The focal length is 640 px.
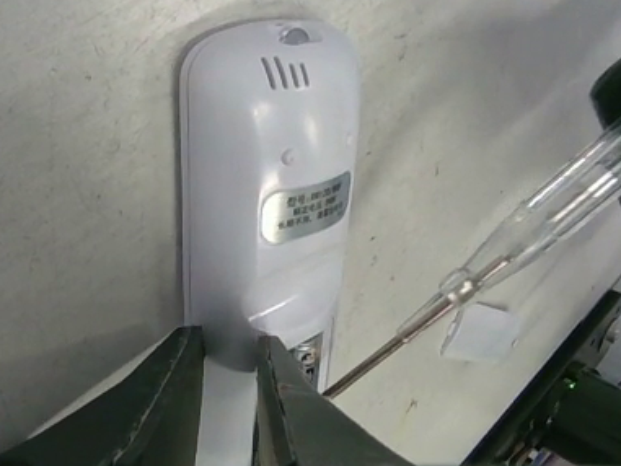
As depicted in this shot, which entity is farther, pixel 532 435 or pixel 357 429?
pixel 532 435

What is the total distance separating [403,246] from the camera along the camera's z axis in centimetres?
22.6

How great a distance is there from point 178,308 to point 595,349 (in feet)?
1.391

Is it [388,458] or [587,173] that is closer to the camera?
[388,458]

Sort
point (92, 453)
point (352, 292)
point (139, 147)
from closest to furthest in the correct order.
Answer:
point (92, 453)
point (139, 147)
point (352, 292)

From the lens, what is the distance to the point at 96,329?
135 millimetres

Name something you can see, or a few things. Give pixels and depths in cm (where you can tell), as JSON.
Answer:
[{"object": "clear-handled screwdriver", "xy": [546, 209]}, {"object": "white remote control", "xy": [269, 168], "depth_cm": 12.8}]

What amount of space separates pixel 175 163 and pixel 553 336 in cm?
34.7

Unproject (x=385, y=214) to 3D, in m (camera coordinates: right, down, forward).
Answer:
(0.023, -0.006, 0.209)

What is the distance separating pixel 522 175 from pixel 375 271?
10.0 cm

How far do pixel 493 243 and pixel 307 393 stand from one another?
6.9 cm

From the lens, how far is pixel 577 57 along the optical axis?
0.278m

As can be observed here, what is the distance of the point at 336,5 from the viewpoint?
0.157m

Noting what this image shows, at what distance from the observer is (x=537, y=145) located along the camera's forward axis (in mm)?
281

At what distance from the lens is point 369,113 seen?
18.2 cm

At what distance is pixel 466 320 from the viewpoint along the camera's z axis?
0.940 ft

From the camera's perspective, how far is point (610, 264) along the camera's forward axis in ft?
1.499

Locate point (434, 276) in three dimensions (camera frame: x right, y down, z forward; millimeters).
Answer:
(47, 17, 253)
